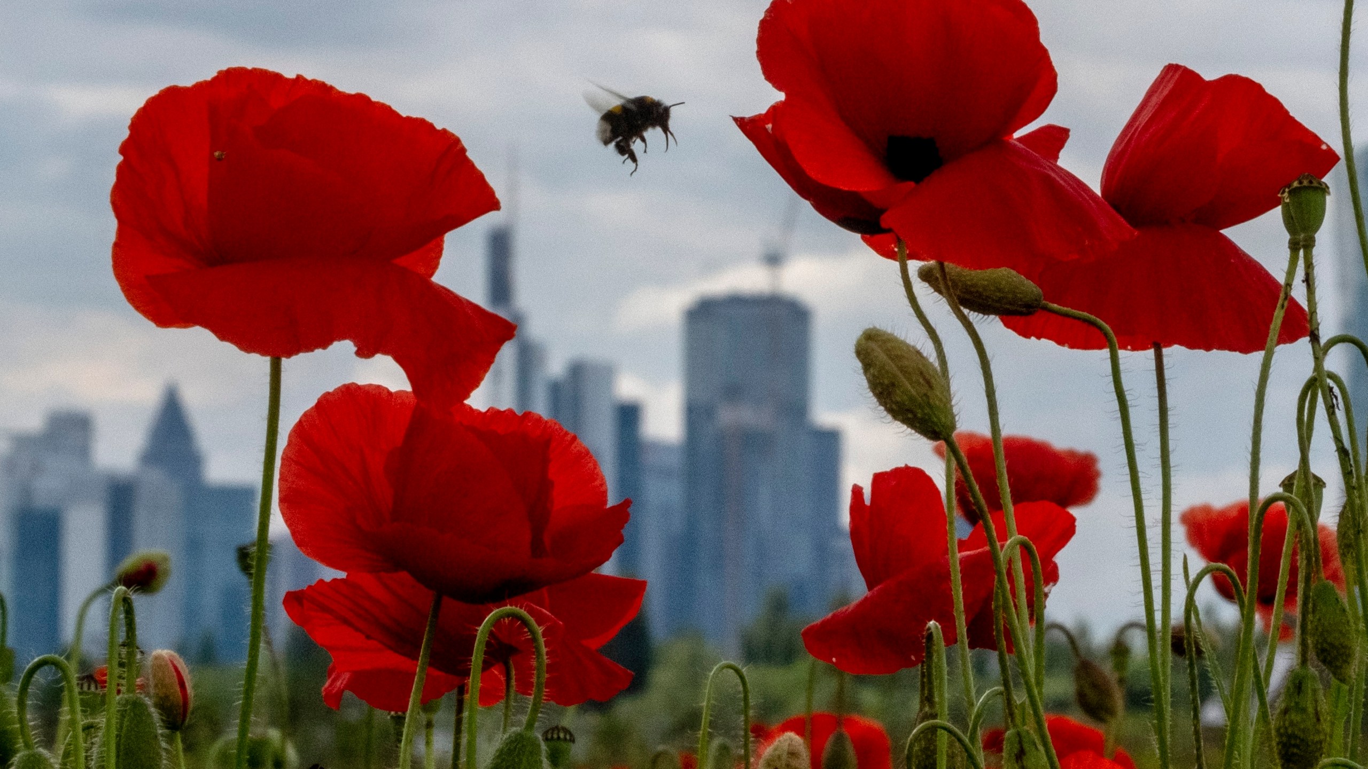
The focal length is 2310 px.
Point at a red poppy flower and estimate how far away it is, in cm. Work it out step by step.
Position in the image: (301, 225)
Edge pixels: (121, 148), (512, 326)
Apparent size = √((512 - 121)² + (326 - 148)²) = 430 px
Real size ≈ 8.1 cm
Depth = focal length × real size / apparent size = 2310 × 8.1 / 430 = 43.5 cm
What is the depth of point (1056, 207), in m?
0.44
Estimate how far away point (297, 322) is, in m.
0.42
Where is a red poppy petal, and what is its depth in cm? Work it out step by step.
Position in the image: (345, 312)
Edge pixels: (115, 246), (501, 345)
Apparent size = √((501 - 115)² + (345 - 246)²) = 398 px
Real size ≈ 7.4 cm
Depth = focal length × real size / apparent size = 2310 × 7.4 / 398 = 42.9 cm
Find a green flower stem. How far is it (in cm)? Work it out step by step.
Position in the image: (951, 493)
Edge pixels: (902, 238), (976, 735)
Apparent size = √((976 - 902)² + (735 - 238)²) = 502 px
Real size ≈ 9.5 cm
Depth = focal length × real size / apparent size = 2310 × 9.5 / 502 = 43.7 cm
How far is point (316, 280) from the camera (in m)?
0.43
